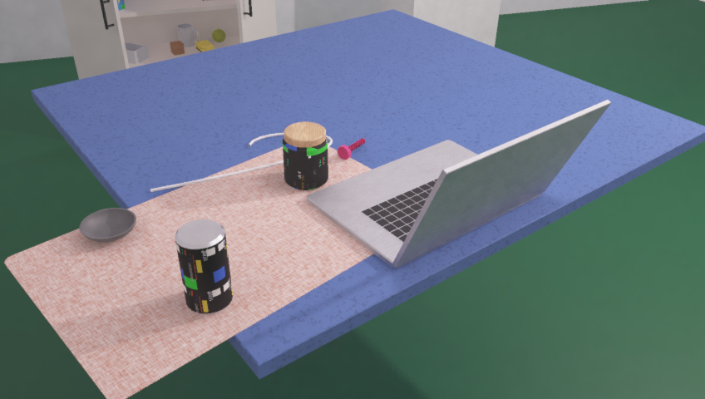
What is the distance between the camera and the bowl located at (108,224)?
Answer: Approx. 1.07 meters.
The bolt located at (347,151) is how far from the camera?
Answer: Approx. 1.25 meters.
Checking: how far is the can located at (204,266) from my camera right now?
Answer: Approx. 0.84 meters.
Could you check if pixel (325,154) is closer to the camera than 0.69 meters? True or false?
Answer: False.
